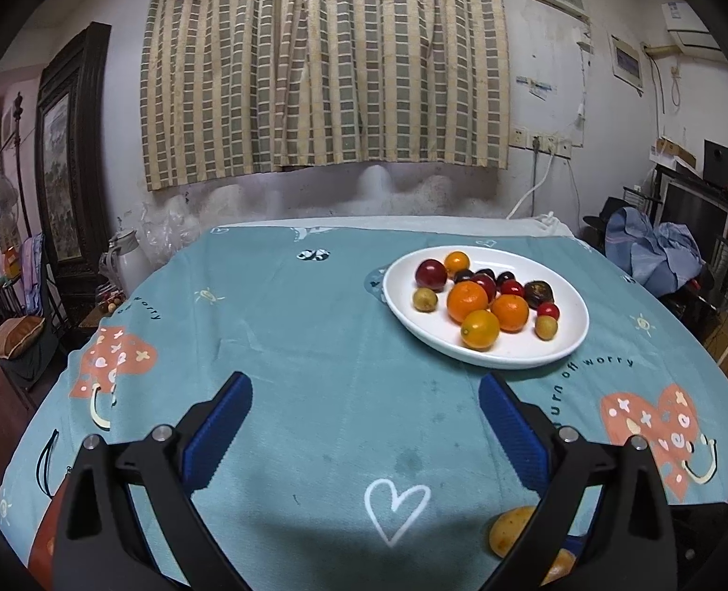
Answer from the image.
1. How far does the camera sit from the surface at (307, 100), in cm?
About 75.4 centimetres.
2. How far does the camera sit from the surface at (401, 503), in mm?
Looks like 150 millimetres.
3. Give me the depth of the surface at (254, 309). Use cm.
It's about 33.9 centimetres away.
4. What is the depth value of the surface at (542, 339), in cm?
The depth is 27.4 centimetres.
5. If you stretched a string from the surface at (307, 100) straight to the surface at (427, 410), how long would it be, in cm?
Just about 92.2 centimetres.
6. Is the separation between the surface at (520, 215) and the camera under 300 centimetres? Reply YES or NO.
YES
